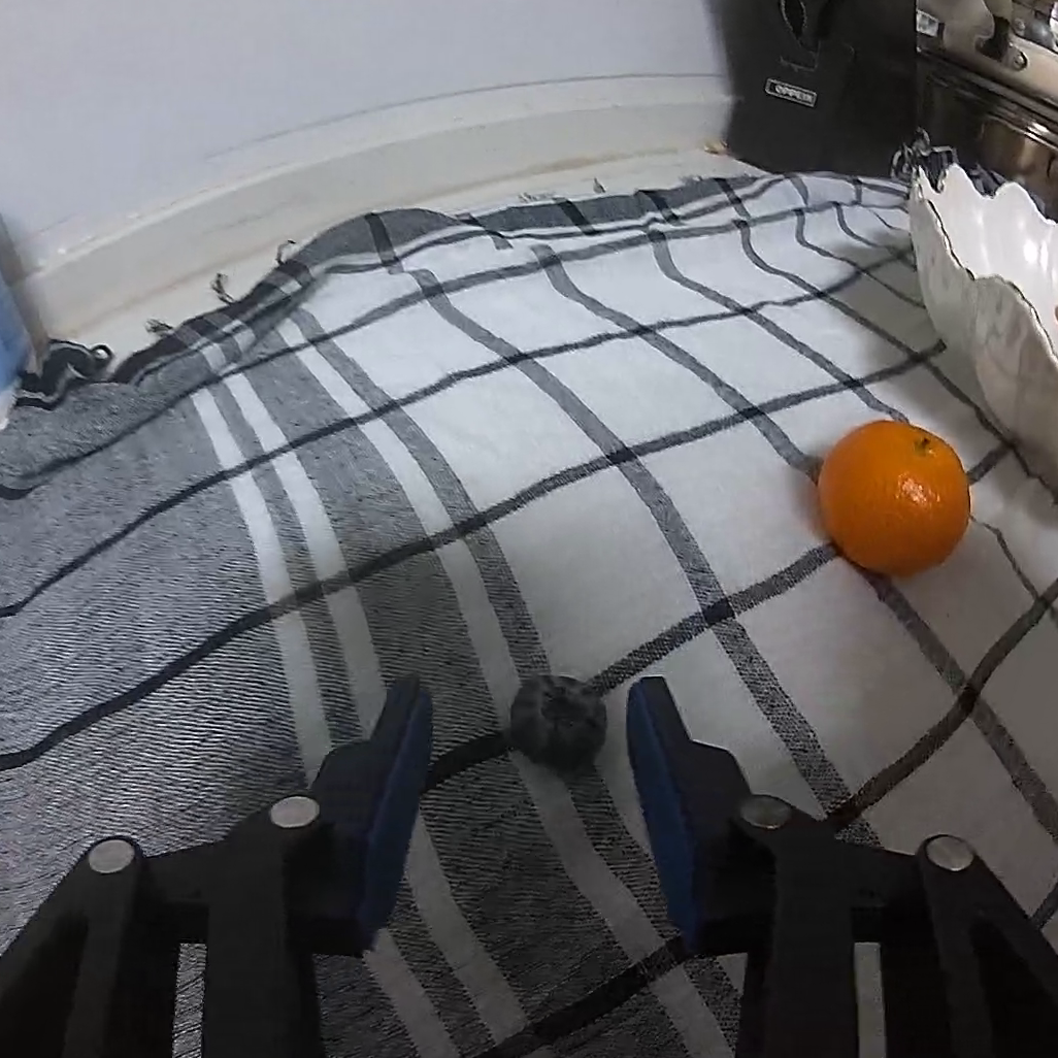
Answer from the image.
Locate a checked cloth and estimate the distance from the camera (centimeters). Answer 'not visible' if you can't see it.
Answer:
(431, 472), 19.8 cm
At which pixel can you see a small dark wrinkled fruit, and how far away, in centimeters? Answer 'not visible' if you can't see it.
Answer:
(557, 721), 13.2 cm
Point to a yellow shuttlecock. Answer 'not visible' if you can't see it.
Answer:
not visible
